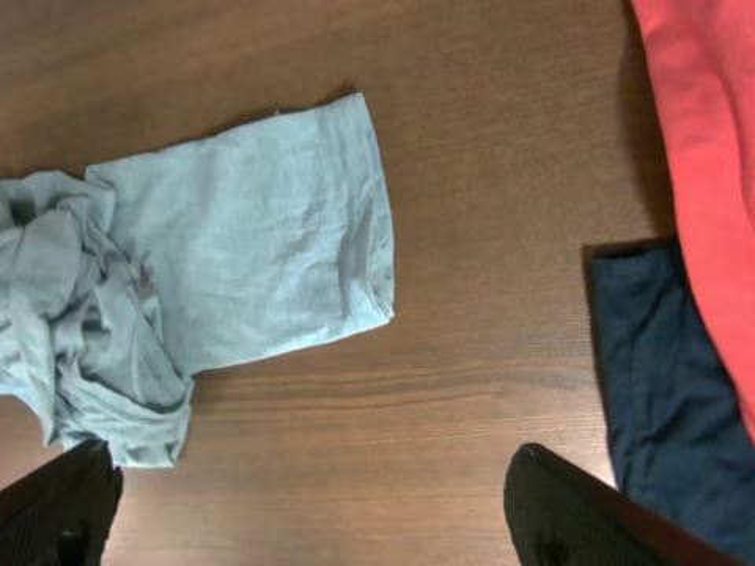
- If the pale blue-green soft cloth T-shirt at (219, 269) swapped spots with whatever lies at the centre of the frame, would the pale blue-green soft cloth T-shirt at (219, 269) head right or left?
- right
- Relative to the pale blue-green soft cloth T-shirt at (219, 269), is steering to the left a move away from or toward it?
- toward
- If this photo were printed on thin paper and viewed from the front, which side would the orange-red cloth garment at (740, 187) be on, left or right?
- right
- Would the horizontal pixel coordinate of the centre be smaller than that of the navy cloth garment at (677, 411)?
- yes
